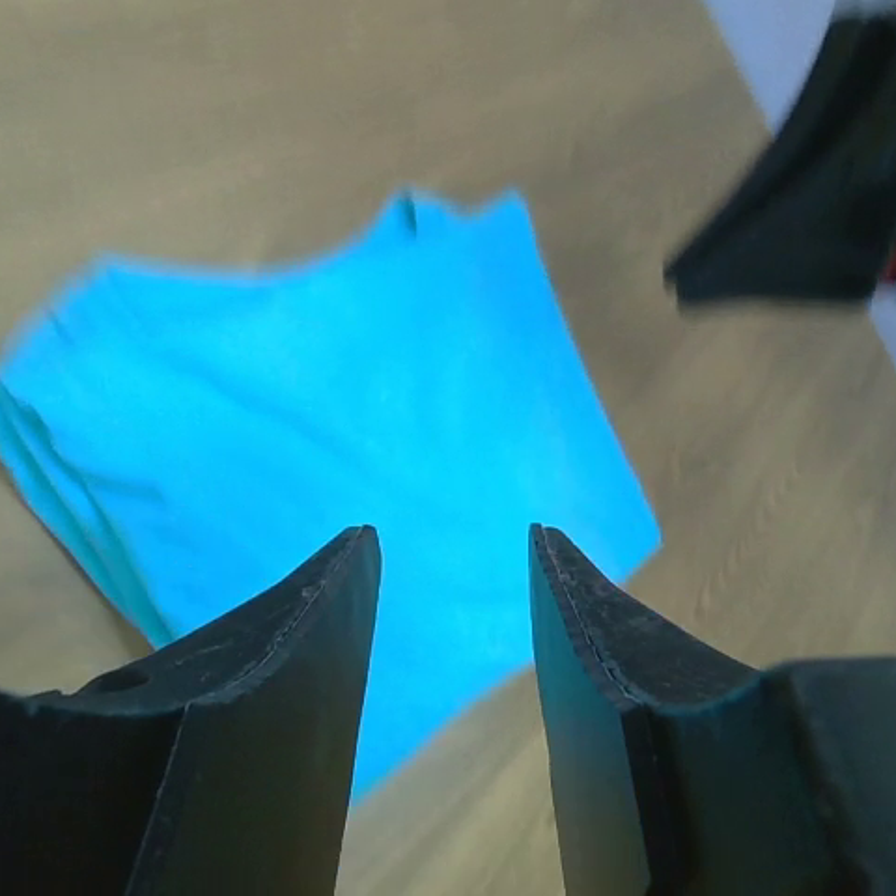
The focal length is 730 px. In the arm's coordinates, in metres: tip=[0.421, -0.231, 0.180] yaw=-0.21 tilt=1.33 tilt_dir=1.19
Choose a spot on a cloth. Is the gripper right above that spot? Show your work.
Cloth: at (196, 424)
Going straight down, the gripper lands at: (228, 636)
Gap right in the picture: about -0.026 m
Gap up in the picture: about 0.074 m
Picture right, in the arm's axes = (cos(yaw), sin(yaw)) = (cos(-0.21), sin(-0.21)) = (0.978, -0.208)
Picture up, in the arm's axes = (-sin(yaw), cos(yaw)) = (0.208, 0.978)
Move = gap right * picture right + gap up * picture up = -0.026 * (0.978, -0.208) + 0.074 * (0.208, 0.978) = (-0.010, 0.078) m
Goal = tip + move = (0.421, -0.231) + (-0.010, 0.078) = (0.411, -0.153) m
Distance to move = sqrt((-0.010)^2 + 0.078^2) = 0.079 m
Lined up (within 0.02 m)? 0.079 >= 0.02, so no
